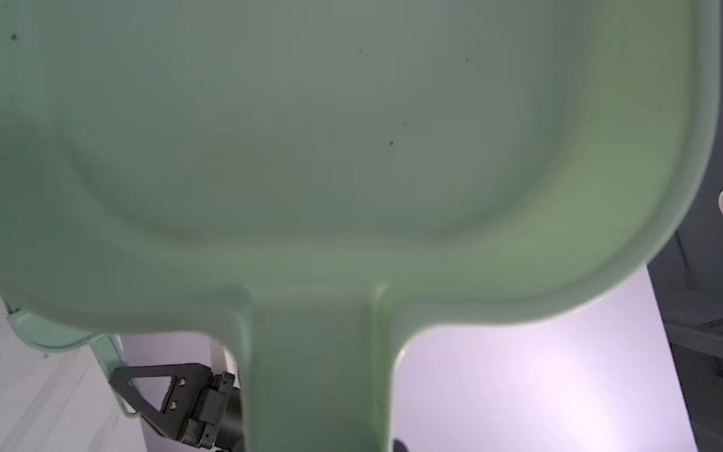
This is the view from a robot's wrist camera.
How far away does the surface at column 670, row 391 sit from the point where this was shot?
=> roughly 846 mm
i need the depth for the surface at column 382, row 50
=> roughly 95 mm
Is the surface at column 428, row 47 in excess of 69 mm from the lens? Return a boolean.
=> true
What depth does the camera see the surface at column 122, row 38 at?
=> roughly 91 mm
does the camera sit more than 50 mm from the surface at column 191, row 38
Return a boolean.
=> true
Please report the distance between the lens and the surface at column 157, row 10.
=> roughly 90 mm
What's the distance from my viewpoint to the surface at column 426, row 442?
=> roughly 830 mm
